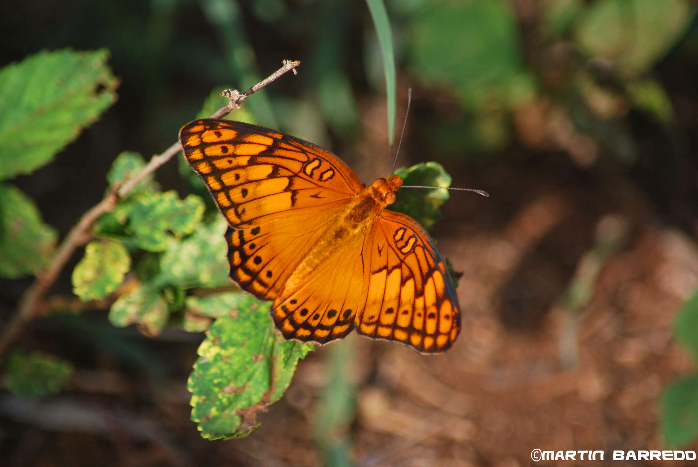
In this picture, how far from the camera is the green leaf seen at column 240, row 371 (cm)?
12.6 cm.
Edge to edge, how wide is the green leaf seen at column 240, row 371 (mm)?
16 mm.
